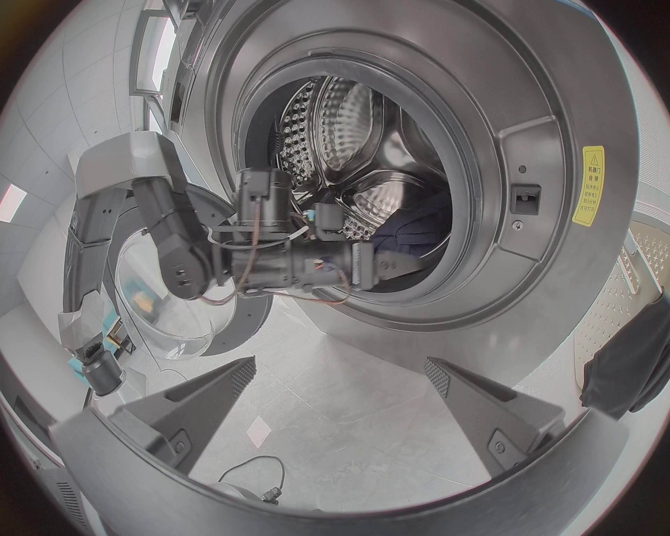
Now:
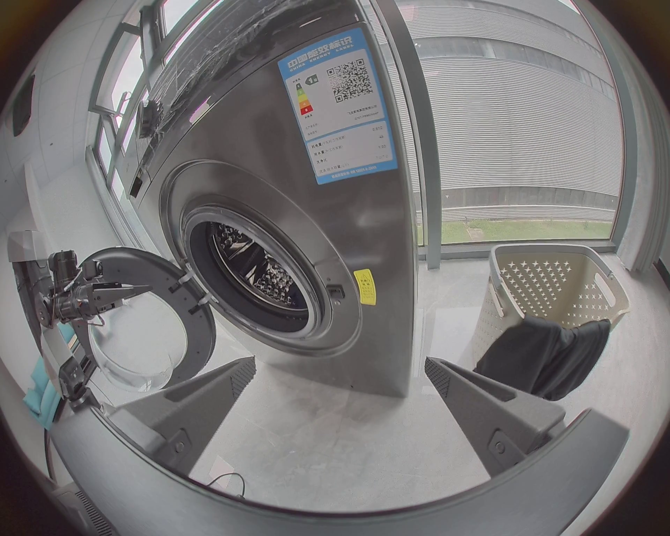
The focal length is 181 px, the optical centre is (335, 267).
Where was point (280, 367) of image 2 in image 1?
[345, 339]
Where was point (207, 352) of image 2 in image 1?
[261, 316]
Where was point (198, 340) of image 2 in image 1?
[250, 301]
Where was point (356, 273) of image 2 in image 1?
[585, 153]
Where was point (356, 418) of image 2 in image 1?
[435, 414]
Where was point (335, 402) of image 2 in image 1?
[410, 391]
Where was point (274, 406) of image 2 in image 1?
[333, 386]
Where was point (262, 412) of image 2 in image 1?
[317, 391]
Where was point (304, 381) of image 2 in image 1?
[372, 360]
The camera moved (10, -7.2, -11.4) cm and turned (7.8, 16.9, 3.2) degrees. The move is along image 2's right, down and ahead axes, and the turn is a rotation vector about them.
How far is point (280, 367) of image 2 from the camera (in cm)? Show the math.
In image 1: (345, 339)
Lens distortion: too large to triangulate
Depth ≈ 62.1 cm
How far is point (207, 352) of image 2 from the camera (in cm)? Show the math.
In image 1: (261, 316)
Lens distortion: too large to triangulate
Depth ≈ 43.5 cm
